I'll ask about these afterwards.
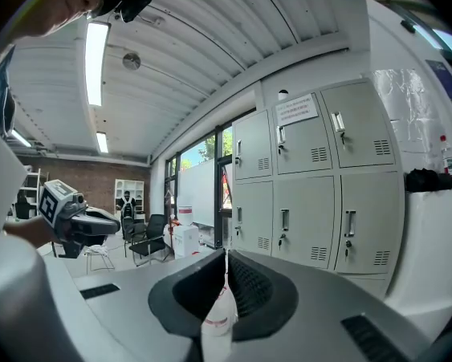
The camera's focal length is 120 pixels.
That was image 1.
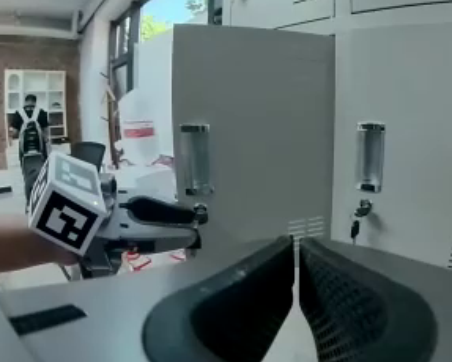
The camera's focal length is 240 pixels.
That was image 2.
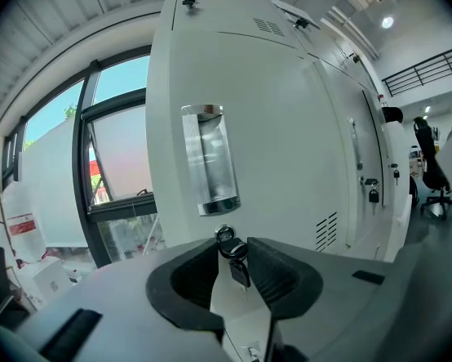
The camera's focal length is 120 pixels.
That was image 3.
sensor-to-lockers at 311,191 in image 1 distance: 49.3 centimeters
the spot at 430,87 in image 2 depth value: 22.7 centimeters
